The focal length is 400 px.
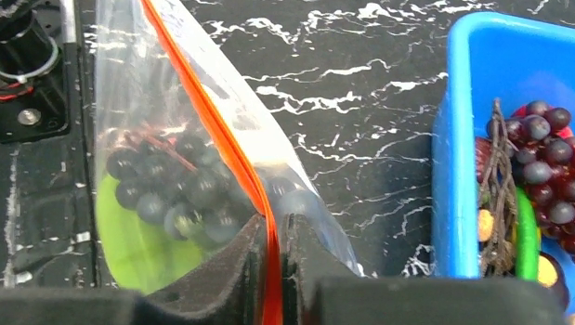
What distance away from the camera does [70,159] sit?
1.321 feet

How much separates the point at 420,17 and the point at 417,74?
10.1 centimetres

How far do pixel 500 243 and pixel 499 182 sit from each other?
0.158 ft

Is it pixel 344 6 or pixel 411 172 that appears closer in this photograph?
pixel 411 172

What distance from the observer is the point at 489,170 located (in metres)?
0.307

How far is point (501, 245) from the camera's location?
29.8 centimetres

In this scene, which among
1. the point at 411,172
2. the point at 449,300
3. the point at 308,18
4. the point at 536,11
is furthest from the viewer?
the point at 536,11

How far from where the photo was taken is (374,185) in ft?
1.331

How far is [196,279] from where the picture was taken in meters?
0.084

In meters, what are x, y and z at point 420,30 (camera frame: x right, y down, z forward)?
(0.171, -0.170, 0.518)

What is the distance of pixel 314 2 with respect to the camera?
1.733 feet

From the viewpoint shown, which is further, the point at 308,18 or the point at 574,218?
the point at 308,18

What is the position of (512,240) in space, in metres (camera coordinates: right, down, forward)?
(0.176, 0.061, 0.308)

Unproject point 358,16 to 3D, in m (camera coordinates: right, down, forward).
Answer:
(0.091, -0.189, 0.522)

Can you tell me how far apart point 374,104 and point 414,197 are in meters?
0.117

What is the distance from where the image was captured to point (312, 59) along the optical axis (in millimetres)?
481

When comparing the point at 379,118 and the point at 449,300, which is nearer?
the point at 449,300

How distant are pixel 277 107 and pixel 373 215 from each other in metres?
0.157

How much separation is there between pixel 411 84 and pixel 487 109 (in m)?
0.092

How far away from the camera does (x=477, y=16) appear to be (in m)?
0.351

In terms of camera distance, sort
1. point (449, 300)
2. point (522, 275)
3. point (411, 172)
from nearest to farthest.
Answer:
point (449, 300), point (522, 275), point (411, 172)

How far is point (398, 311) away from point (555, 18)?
0.665 meters

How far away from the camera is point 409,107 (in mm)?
456
